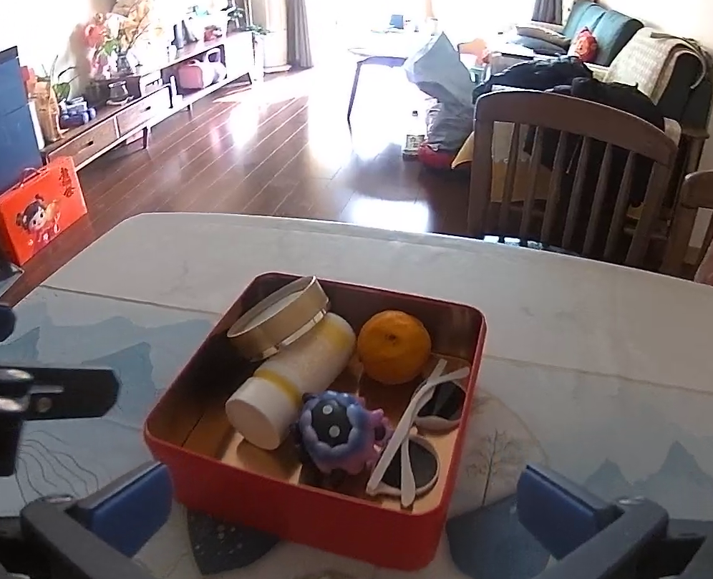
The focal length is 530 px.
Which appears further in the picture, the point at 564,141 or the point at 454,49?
the point at 454,49

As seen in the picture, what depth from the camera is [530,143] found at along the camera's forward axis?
1.15m

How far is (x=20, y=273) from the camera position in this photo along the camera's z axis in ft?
6.18

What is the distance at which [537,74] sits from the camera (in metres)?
2.04

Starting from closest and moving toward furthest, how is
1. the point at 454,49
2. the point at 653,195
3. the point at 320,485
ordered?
1. the point at 320,485
2. the point at 653,195
3. the point at 454,49

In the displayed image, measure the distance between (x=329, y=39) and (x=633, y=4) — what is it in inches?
108.08

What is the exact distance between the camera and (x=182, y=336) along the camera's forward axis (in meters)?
0.45

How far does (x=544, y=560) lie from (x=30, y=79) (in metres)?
2.76

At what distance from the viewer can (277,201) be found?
2.41 m

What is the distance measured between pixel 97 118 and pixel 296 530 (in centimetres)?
281.9

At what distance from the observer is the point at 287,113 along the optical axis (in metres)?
3.54

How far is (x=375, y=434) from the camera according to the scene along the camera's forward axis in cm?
32.2

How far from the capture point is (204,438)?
34.5 centimetres

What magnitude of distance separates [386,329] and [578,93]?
1580 millimetres

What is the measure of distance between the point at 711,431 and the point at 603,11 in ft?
11.01

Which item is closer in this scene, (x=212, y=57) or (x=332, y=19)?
(x=212, y=57)

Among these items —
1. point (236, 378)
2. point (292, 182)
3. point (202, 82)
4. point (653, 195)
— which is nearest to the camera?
point (236, 378)

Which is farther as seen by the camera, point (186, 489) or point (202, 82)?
point (202, 82)

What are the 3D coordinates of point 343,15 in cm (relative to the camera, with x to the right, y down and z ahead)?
(-10.9, -247.7, 435.3)

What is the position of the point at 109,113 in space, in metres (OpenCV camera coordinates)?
(-1.334, -0.991, 2.585)

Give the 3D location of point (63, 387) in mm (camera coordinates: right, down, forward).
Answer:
(-95, 30, 152)

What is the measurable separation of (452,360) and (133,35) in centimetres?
331.2

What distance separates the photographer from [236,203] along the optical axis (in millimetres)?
2364
